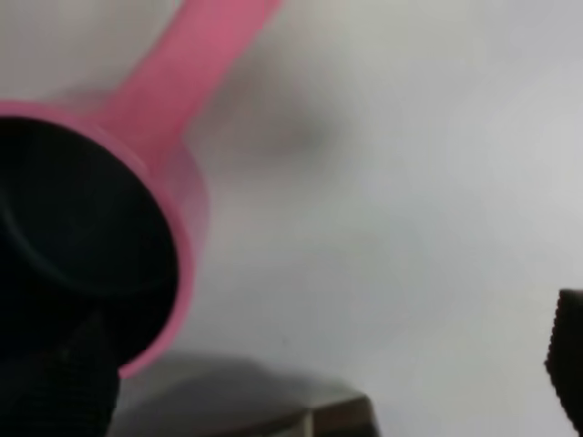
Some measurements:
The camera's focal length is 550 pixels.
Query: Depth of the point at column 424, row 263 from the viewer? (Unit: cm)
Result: 21.2 cm
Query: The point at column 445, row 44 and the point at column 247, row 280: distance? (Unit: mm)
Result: 111 mm
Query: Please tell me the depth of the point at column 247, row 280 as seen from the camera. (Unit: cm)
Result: 21.4 cm
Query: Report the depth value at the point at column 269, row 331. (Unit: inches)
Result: 8.6 in
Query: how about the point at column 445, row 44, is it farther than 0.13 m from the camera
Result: yep
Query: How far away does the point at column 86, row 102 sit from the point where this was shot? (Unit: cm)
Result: 19.5 cm
